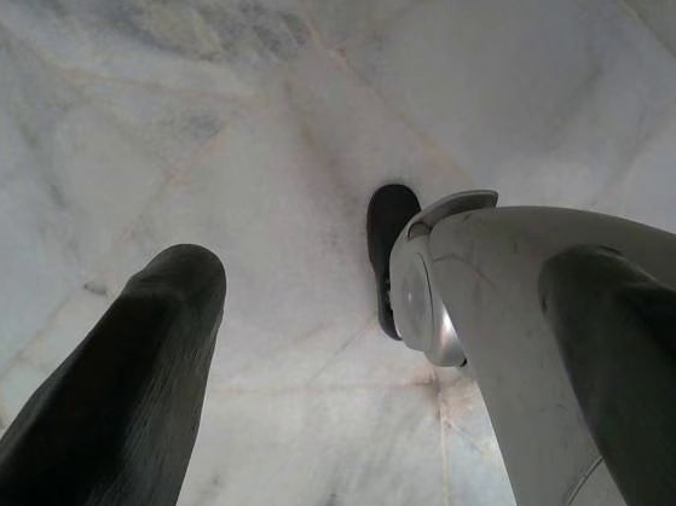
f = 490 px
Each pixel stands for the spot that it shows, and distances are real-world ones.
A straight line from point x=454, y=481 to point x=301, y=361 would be 246mm long.
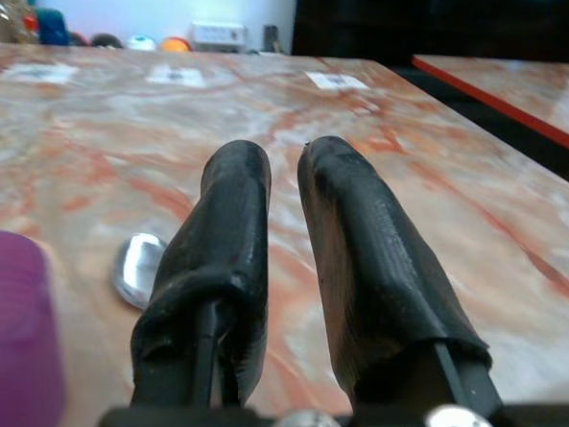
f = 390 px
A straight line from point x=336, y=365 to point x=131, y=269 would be 205mm long.
